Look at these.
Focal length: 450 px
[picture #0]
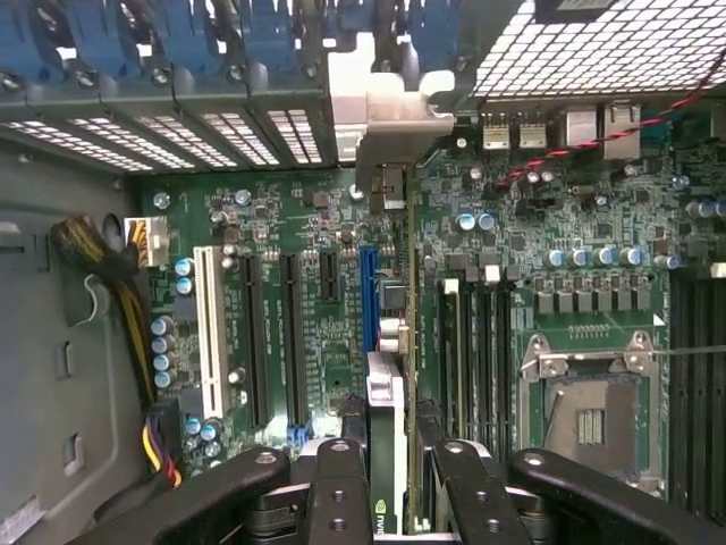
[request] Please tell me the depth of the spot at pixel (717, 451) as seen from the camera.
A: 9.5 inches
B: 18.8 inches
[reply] A
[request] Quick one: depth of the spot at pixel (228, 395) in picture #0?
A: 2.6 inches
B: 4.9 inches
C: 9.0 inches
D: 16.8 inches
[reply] C
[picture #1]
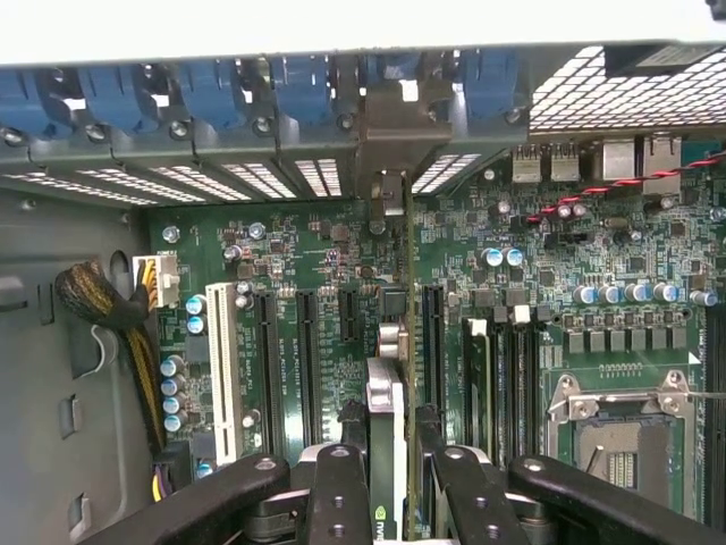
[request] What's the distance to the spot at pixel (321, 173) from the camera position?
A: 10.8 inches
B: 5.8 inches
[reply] B
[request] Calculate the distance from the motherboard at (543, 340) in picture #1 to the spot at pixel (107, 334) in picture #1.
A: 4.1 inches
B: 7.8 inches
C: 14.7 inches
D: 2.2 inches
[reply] B
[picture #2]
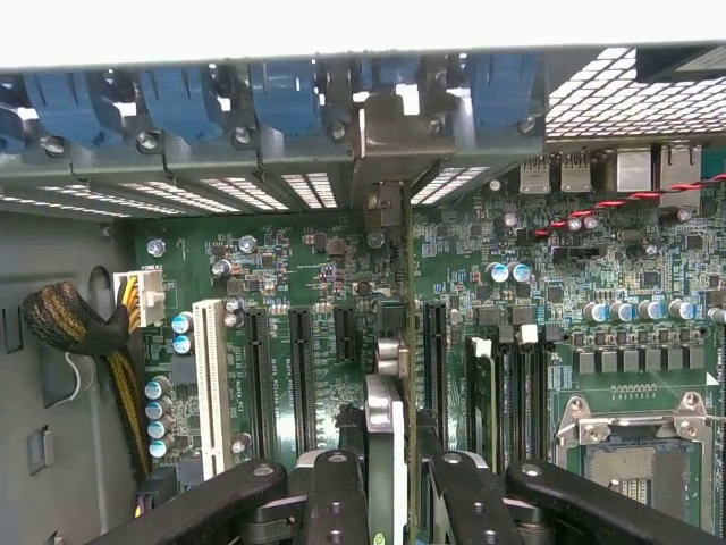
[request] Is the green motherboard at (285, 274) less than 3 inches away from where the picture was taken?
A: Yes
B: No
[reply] B
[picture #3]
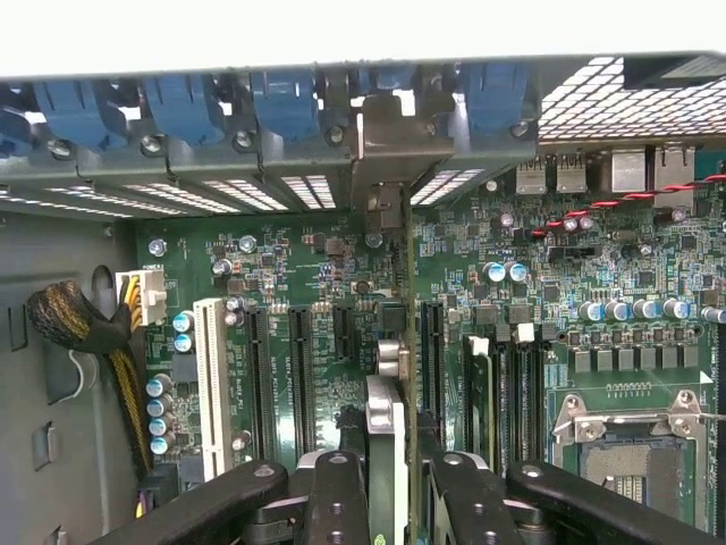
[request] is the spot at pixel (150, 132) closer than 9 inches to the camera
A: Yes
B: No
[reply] A
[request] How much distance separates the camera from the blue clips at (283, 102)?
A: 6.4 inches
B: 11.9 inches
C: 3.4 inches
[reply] C
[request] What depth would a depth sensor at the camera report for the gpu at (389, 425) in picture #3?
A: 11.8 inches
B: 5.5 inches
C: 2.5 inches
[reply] B
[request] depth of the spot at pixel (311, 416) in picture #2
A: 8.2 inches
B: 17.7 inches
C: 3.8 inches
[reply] A
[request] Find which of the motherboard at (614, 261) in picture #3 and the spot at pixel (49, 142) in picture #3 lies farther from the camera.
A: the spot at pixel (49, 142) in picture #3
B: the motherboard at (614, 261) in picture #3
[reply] B
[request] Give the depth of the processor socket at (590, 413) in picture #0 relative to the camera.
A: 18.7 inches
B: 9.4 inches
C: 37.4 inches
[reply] B
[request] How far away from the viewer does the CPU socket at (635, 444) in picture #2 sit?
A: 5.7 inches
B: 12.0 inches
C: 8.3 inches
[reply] C
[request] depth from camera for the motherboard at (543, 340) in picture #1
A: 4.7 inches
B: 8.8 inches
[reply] B
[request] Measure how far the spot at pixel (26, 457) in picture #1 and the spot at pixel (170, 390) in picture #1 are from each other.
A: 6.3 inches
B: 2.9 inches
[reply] B
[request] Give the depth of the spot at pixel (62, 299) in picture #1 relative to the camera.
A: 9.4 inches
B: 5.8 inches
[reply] B
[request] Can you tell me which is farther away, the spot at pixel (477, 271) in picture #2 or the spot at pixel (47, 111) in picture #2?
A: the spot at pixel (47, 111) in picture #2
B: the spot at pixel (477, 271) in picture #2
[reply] B
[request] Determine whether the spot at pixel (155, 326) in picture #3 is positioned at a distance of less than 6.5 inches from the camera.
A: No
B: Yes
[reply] A
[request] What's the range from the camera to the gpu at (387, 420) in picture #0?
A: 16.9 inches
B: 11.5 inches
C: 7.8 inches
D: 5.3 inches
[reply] D
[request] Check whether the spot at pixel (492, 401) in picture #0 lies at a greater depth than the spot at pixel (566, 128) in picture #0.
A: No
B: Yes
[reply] B
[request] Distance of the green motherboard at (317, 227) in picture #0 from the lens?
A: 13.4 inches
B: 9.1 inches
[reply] B
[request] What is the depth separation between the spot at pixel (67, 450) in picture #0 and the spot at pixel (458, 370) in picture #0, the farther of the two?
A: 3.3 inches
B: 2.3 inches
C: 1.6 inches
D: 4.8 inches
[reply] B
